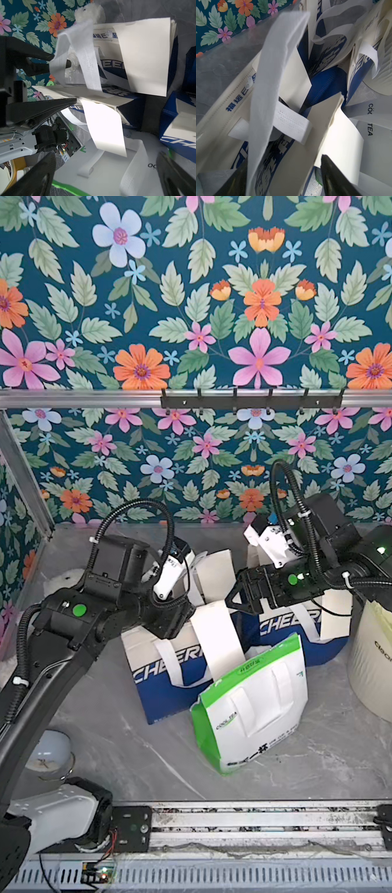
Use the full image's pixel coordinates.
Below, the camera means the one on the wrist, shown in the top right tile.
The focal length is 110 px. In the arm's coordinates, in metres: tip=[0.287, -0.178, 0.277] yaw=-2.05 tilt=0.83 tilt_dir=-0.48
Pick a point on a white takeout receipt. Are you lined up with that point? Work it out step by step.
White takeout receipt: pixel (341, 139)
Where the gripper would land, going straight down: (289, 148)
Offset right in the picture ≈ 0.069 m
Offset up in the picture ≈ 0.018 m
Picture right, in the arm's axes = (cos(yaw), sin(yaw)) = (cos(-2.05), sin(-2.05)) = (-0.461, -0.887)
Picture up, in the arm's axes = (-sin(yaw), cos(yaw)) = (0.887, -0.461)
Move = offset right × picture right + offset up × picture up = 0.069 × (-0.461, -0.887) + 0.018 × (0.887, -0.461) = (-0.016, -0.070) m
New position = tip + move = (0.287, -0.178) + (-0.016, -0.070) = (0.271, -0.248) m
Distance to move = √((-0.016)² + (-0.070)²) = 0.072 m
Lined up (within 0.02 m)? 0.072 ≥ 0.02, so no
